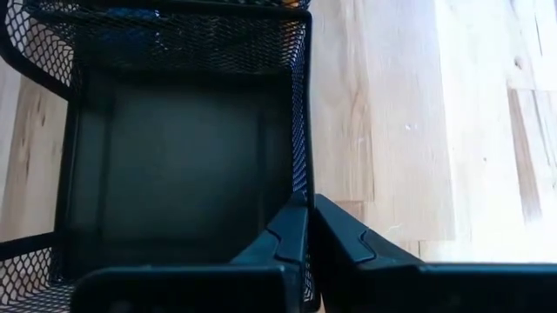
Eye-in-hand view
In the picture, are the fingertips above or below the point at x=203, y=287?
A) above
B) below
A

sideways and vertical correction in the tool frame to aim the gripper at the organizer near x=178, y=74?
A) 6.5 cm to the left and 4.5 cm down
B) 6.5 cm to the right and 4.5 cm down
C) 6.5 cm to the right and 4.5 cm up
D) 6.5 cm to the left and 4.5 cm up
D

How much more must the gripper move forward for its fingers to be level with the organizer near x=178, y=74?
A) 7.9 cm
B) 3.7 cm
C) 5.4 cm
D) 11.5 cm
C

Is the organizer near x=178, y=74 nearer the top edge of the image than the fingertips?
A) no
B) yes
B

